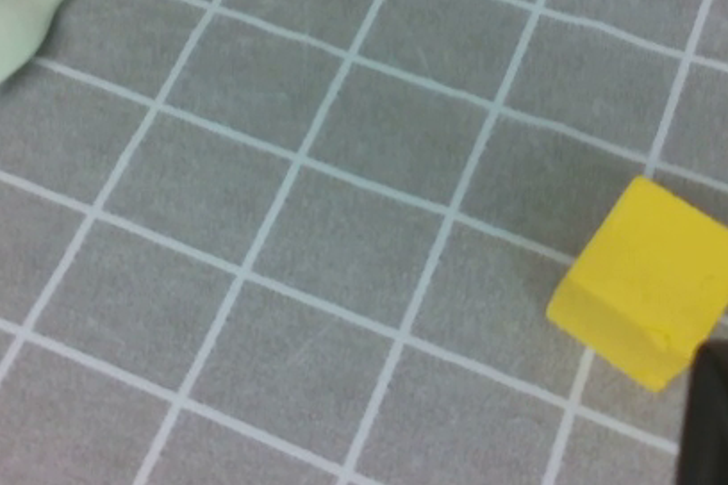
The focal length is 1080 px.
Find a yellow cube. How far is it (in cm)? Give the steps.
Location: (652, 277)
Opposite edges: (601, 357), (700, 212)
Apparent size = √((700 − 601)² + (357 − 212)²) = 176 px
Real size ≈ 4.7 cm
Distance from the camera = focal length × real size ÷ apparent size = 1080 × 4.7 ÷ 176 = 28.8 cm
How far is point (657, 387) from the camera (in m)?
0.283
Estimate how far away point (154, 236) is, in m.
0.309
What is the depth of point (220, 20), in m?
0.342
